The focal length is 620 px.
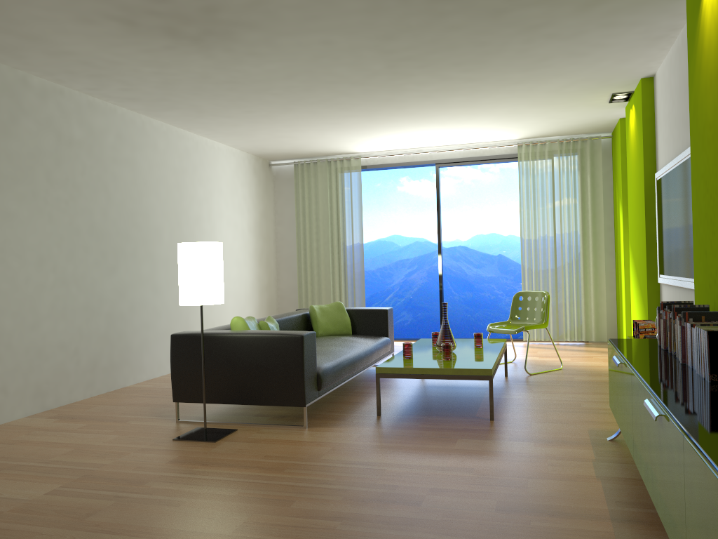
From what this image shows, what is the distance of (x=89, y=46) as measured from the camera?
4.30 meters

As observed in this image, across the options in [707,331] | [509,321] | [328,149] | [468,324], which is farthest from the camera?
[468,324]

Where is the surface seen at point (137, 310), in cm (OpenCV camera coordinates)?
(-215, 40, 603)

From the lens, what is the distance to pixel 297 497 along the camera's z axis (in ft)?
9.46

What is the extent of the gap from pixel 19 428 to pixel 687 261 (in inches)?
187

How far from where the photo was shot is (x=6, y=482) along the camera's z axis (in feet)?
10.6

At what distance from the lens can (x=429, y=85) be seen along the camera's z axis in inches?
216

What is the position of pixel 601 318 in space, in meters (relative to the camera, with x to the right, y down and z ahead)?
(3.05, 0.62, 7.79)

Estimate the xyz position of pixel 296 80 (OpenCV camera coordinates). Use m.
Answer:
(-0.53, -1.59, 5.22)

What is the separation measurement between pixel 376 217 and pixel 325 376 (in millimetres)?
10493

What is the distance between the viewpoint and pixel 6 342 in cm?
456

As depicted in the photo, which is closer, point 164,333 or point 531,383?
point 531,383

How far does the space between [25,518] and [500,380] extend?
394 centimetres

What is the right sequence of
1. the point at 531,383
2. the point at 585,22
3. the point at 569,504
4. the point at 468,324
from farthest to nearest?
the point at 468,324 > the point at 531,383 > the point at 585,22 > the point at 569,504

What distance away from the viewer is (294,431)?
405cm

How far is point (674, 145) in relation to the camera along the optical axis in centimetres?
469

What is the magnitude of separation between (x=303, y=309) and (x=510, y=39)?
343 cm

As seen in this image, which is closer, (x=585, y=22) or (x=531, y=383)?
(x=585, y=22)

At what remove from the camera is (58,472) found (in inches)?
132

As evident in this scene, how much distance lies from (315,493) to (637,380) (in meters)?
1.52

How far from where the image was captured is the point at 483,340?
5.74m

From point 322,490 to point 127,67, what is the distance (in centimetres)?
355

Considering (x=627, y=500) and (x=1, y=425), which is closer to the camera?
(x=627, y=500)
